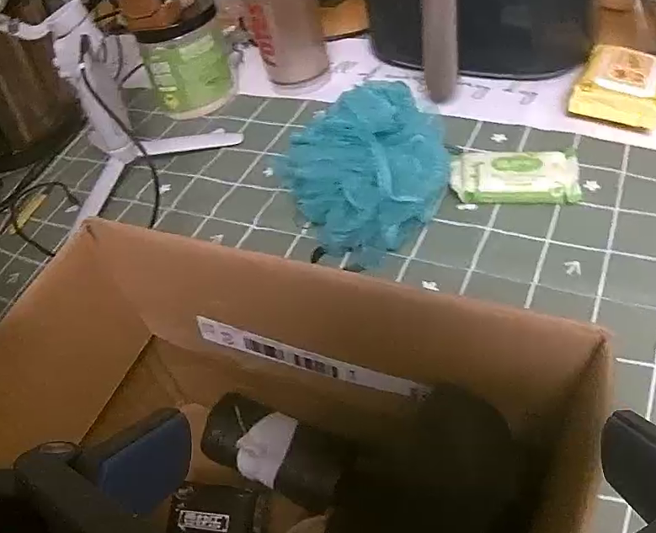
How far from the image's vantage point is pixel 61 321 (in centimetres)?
30.2

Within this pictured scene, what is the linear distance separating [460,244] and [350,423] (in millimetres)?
205

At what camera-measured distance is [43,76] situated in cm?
69.3

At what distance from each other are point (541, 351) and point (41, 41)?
2.242 ft

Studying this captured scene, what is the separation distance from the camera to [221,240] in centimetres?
53.7

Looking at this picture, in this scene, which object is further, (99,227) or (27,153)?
(27,153)

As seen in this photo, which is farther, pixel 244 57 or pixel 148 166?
pixel 244 57

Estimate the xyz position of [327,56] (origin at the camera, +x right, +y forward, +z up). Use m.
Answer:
(-0.004, 0.681, 0.234)

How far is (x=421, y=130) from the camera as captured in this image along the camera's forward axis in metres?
0.451

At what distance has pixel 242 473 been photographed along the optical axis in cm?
35.1

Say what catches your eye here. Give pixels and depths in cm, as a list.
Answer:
- box [373, 317]: 25.7 cm
- shaker bottle [278, 6]: 60.9 cm
- yellow pack [621, 87]: 53.2 cm

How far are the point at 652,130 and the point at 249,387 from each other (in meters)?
0.444

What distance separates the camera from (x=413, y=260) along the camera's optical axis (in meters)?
0.479

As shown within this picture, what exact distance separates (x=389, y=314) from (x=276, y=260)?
0.053m

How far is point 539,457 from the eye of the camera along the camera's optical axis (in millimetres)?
260

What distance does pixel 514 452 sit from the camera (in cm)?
25.2

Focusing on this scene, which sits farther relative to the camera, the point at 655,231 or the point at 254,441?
the point at 655,231

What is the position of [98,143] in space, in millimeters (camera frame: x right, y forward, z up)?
(-267, 687, 140)
